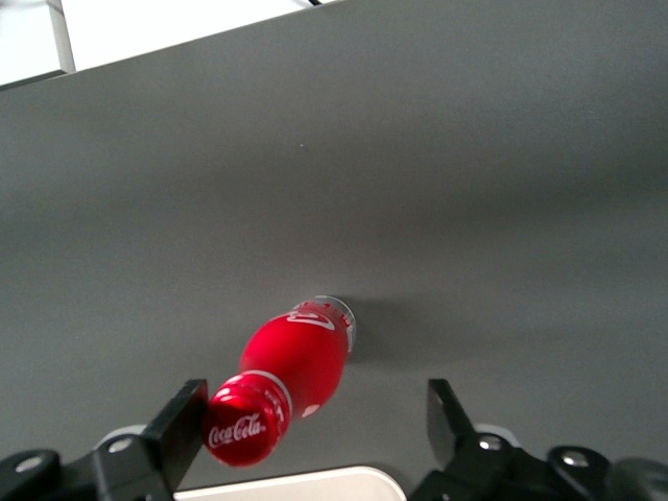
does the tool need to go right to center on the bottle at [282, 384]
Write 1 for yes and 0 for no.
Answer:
0
